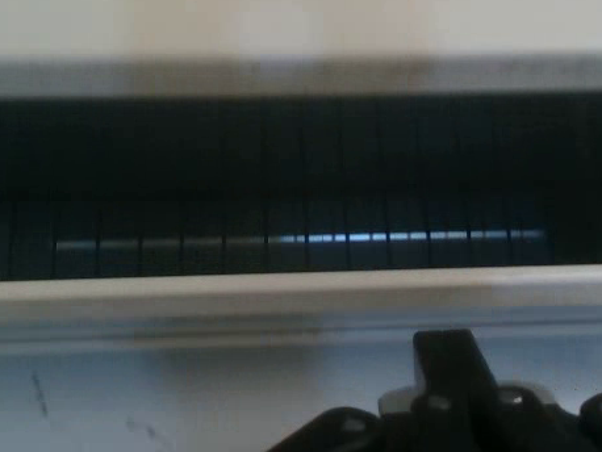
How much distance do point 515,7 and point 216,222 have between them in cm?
30.3

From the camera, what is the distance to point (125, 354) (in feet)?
1.55

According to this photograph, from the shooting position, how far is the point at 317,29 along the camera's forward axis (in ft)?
0.66

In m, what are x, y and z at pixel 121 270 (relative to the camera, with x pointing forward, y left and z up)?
(0.472, 0.106, -0.026)

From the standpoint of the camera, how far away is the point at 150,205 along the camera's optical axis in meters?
0.48

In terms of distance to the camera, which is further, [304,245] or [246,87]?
[304,245]

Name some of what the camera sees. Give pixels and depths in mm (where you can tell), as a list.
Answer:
- rack [277, 191]: 481 mm
- door [277, 297]

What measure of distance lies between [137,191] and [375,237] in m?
0.15

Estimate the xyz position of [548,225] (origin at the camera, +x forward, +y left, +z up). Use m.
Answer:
(0.486, -0.151, 0.000)

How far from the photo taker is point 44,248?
0.47 meters

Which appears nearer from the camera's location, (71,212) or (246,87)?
(246,87)

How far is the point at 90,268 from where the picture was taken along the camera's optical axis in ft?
1.54

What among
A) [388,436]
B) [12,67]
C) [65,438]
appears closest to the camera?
[388,436]

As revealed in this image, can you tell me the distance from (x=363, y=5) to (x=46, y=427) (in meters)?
0.36

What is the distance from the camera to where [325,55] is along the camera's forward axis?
19.9 cm

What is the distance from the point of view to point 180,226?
0.48 metres

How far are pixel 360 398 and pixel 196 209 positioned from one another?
15.1 centimetres

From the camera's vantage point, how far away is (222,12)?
0.653 ft
